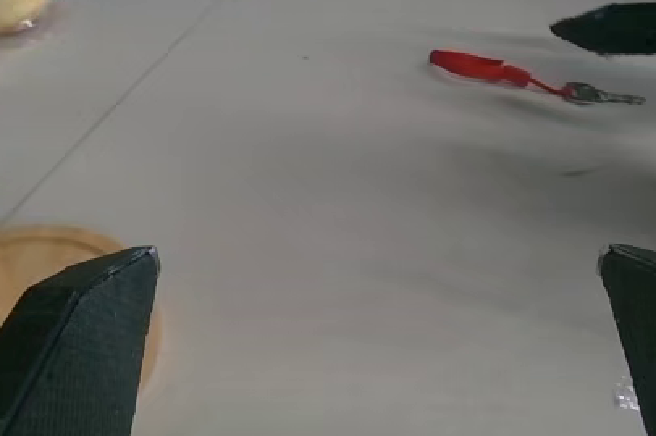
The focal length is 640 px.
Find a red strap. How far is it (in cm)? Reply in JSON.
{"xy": [479, 68], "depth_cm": 43.1}
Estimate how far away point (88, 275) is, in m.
0.08
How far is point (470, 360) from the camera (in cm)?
25.6
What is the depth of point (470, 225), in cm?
31.8
